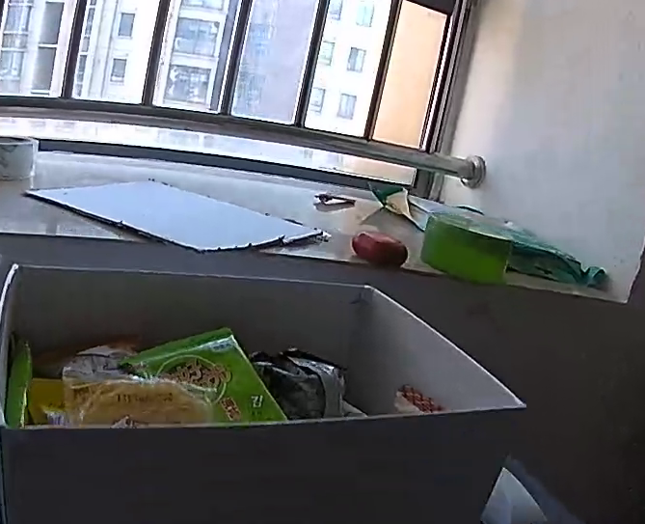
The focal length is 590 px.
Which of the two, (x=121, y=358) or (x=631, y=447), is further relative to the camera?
(x=631, y=447)

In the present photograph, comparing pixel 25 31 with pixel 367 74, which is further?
pixel 367 74

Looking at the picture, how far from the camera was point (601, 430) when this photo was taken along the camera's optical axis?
0.821 meters

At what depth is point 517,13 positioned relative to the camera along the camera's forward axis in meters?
1.025

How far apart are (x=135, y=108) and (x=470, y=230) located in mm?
547

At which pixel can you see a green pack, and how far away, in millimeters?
(206,372), 358 millimeters

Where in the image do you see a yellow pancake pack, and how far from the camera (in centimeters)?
[136, 404], 29.1 centimeters

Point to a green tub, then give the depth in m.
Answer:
(462, 247), 0.625 m

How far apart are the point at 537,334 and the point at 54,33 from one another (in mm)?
815

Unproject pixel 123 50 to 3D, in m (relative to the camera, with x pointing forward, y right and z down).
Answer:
(0.859, -0.301, -0.342)

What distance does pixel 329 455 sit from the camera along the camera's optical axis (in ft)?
0.892

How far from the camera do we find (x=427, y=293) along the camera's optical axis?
0.622m

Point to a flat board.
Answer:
(174, 216)

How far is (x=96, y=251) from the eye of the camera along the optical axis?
0.483 meters

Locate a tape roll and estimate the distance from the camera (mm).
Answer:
[3,158], 663 mm

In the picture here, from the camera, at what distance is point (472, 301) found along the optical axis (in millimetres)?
649

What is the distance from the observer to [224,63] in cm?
91.4

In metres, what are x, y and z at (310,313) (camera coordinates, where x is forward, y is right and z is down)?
(0.480, -0.009, 0.041)

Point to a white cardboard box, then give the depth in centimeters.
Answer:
[240, 509], 25.9 centimeters

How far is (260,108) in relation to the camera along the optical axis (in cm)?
96.6

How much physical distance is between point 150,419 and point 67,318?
145mm

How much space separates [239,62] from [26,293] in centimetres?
64.6

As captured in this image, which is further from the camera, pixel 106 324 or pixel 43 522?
pixel 106 324
